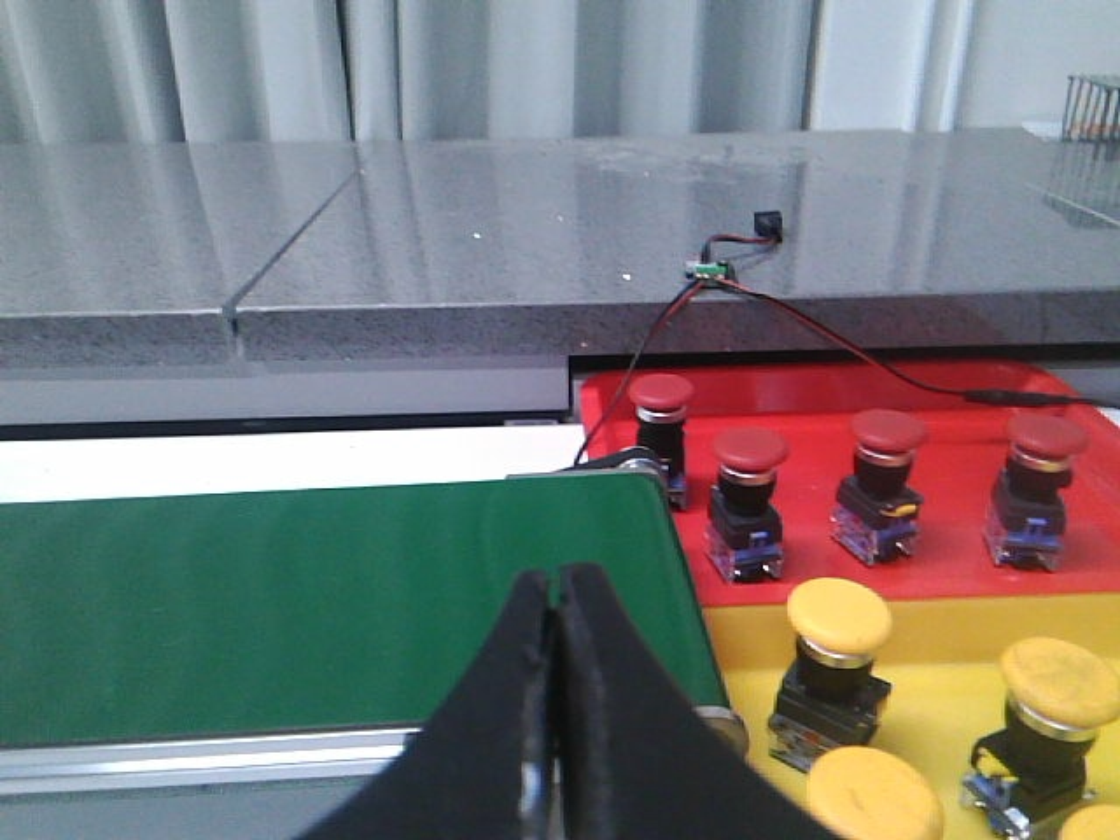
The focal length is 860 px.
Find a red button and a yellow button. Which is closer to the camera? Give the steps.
Red button: at (884, 429), depth ≈ 44.2 cm
Yellow button: at (865, 795), depth ≈ 25.3 cm
Compare the depths: 25.3 < 44.2
Closer: yellow button
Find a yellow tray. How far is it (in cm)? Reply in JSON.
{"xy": [947, 643], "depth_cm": 40.0}
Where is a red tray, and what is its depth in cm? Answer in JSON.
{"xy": [807, 401], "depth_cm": 61.4}
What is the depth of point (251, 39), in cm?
111.8
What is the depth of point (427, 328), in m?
0.576
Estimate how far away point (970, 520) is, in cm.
50.2
